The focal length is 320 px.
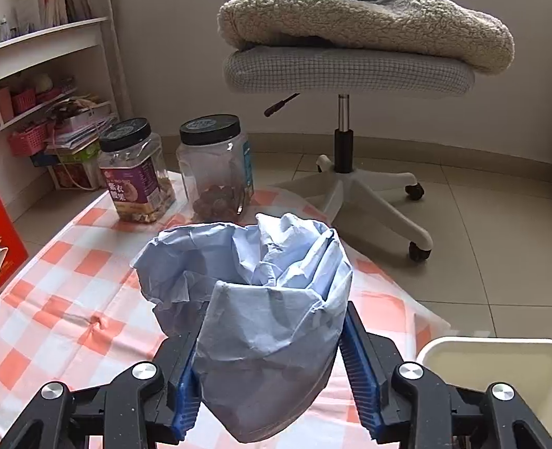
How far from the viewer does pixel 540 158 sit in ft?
3.441

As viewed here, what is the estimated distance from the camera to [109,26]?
1066 mm

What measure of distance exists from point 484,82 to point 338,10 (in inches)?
37.09

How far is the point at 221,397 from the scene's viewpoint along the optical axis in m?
0.084

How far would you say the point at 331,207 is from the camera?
2.651 feet

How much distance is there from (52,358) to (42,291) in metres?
0.149

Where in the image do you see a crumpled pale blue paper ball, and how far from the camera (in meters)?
(259,298), 0.083 meters

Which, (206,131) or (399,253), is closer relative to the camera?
(206,131)

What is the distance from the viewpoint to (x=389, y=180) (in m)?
0.938

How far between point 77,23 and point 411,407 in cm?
142.2

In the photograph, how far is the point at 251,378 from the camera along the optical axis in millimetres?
82

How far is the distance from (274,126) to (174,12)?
27.13 inches

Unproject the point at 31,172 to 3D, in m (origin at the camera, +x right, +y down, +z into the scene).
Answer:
(-1.227, -0.269, 1.254)

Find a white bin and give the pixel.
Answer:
(535, 392)

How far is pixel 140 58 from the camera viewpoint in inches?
48.77

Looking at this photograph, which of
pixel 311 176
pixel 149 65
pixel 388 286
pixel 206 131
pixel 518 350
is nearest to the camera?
pixel 518 350

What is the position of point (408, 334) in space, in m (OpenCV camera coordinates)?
(0.147, 0.122, 0.321)

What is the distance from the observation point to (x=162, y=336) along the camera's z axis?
1.123 ft

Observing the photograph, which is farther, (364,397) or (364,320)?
(364,320)

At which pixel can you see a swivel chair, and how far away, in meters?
(347, 64), 0.446 meters
